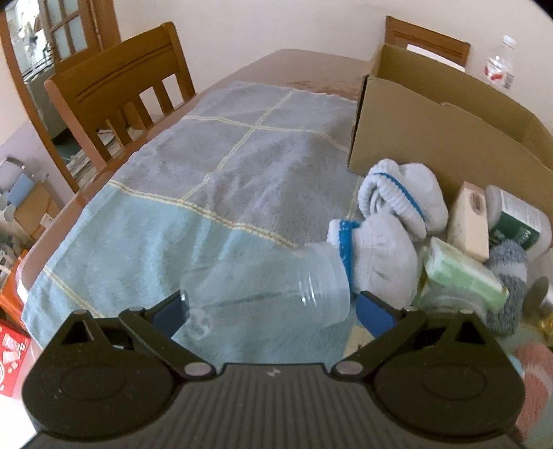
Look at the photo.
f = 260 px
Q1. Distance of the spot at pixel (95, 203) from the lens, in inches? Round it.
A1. 9

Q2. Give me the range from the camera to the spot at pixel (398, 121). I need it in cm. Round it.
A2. 19

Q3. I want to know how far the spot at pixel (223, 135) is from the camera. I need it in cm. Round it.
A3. 30

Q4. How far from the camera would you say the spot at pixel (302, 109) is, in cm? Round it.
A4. 34

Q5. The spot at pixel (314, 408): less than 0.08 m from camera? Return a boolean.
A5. true

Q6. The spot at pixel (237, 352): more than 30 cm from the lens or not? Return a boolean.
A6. false

